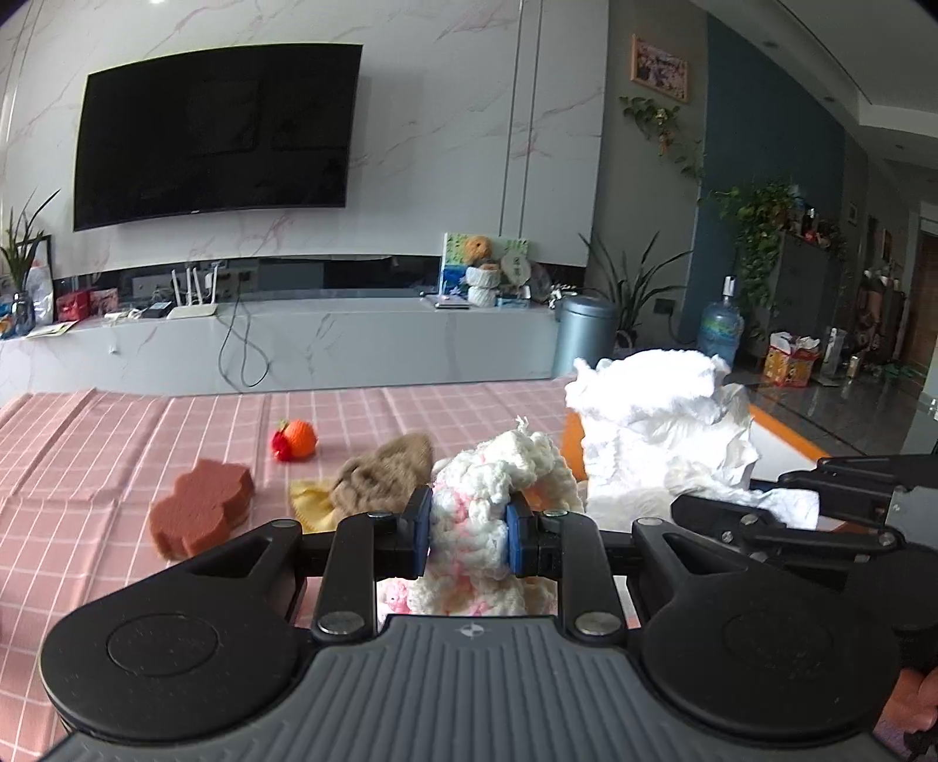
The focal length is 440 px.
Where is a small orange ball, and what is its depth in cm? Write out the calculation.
Pixel: (296, 440)
Endpoints: (292, 420), (295, 463)
Size in the image = sqrt((295 - 292)^2 + (463 - 420)^2) = 43 px
Physical size ≈ 4.8 cm
Distance from the camera = focal length * physical size / size in the image = 440 * 4.8 / 43 = 49.1 cm
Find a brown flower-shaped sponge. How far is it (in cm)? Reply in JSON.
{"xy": [200, 507], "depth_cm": 32.2}
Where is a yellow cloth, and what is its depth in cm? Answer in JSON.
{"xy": [311, 499], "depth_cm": 39.3}
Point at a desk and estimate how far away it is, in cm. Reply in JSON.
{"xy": [118, 446], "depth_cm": 43.1}
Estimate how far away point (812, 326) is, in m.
2.465
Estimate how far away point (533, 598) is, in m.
0.117
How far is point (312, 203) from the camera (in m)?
1.480
